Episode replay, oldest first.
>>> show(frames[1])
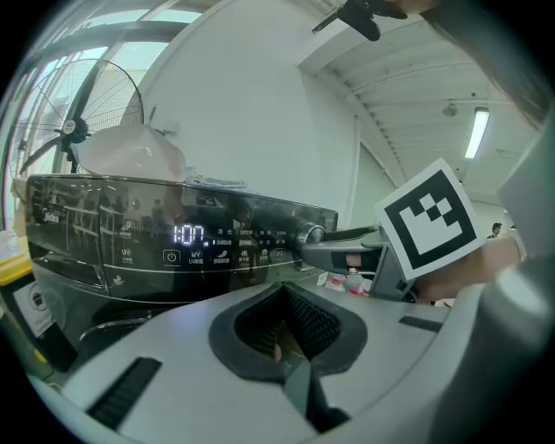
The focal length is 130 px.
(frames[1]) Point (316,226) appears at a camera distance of 8.2 in.
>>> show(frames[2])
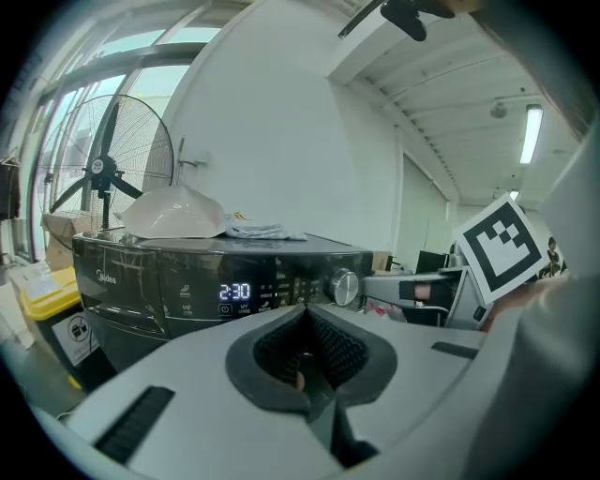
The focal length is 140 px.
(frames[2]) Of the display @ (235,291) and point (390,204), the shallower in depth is the display @ (235,291).
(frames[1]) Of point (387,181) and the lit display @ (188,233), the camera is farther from point (387,181).
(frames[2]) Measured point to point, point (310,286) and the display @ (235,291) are 4.4 in apart.
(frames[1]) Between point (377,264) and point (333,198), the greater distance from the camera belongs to point (333,198).
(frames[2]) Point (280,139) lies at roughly 33.6 in from the camera.
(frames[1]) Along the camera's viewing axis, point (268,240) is 6.8 in out.
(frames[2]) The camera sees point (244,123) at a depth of 28.7 in.
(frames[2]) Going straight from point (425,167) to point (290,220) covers 113.5 in.
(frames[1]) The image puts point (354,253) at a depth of 4.6 in.
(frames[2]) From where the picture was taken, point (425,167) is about 79.5 in away.
